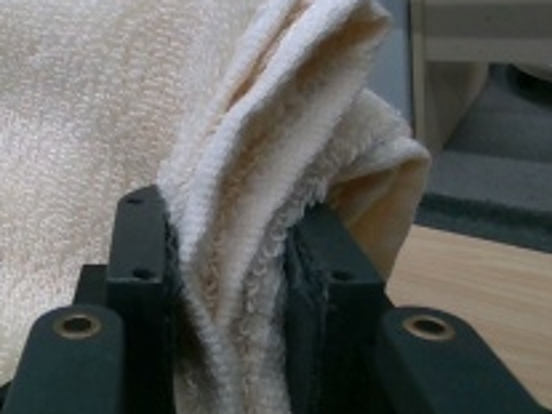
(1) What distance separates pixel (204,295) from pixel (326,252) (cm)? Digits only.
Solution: 1.8
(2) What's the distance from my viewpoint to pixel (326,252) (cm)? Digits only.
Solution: 7.9
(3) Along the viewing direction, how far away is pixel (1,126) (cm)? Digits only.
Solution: 9.3
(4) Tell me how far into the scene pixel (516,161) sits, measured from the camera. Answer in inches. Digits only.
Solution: 63.5
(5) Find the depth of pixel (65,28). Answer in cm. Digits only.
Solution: 9.2
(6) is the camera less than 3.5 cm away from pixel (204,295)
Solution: nope
